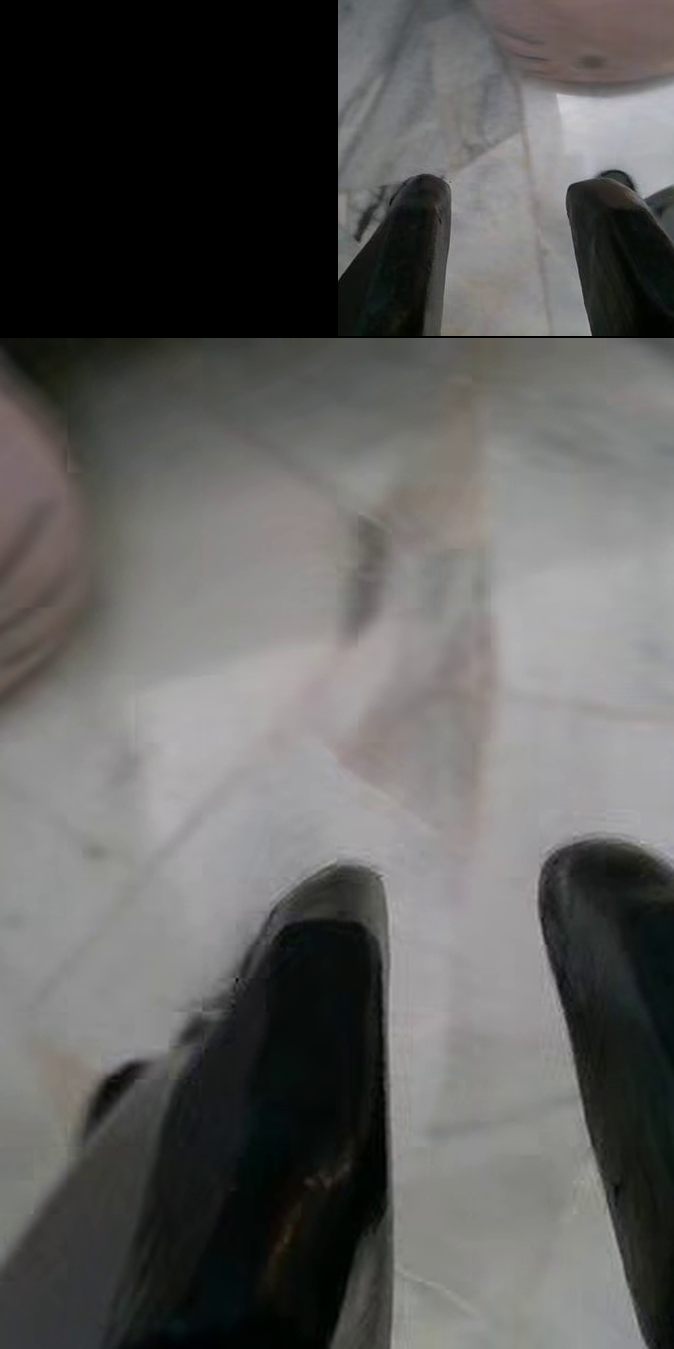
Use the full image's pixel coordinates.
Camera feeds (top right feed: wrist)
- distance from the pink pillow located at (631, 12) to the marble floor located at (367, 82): 18.7 inches
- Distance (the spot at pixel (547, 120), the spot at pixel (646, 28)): 9.4 inches
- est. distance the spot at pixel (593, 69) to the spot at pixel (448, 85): 10.1 inches
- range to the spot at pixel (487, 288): 25.0 inches
